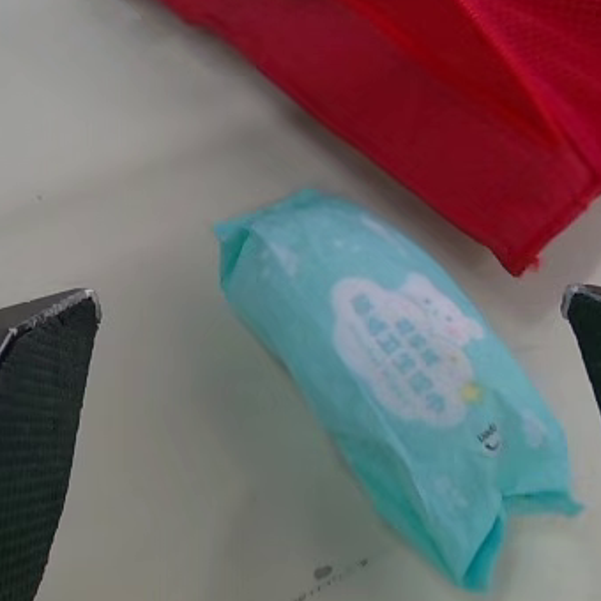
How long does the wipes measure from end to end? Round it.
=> 4 inches
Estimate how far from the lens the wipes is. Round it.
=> 6 inches
